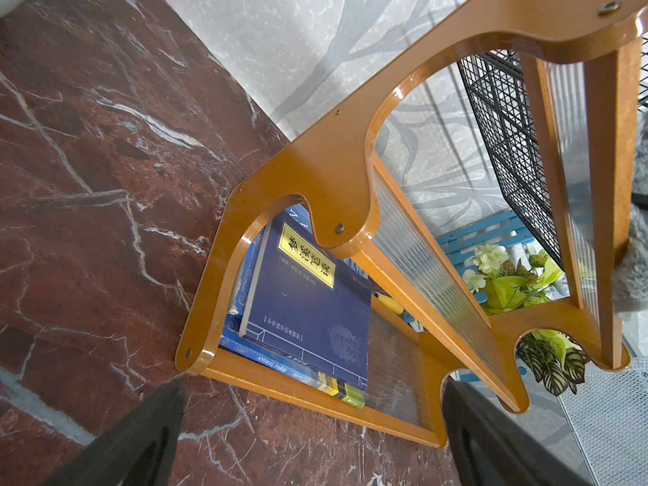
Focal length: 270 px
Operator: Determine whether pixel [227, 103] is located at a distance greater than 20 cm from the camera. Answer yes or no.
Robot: yes
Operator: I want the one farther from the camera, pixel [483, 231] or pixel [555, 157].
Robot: pixel [483, 231]
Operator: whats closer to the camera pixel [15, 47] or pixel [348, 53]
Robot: pixel [15, 47]
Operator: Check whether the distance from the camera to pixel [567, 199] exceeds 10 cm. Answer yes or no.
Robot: yes
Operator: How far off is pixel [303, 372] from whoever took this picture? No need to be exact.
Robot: 26 cm
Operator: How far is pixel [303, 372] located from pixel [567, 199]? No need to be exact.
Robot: 31 cm
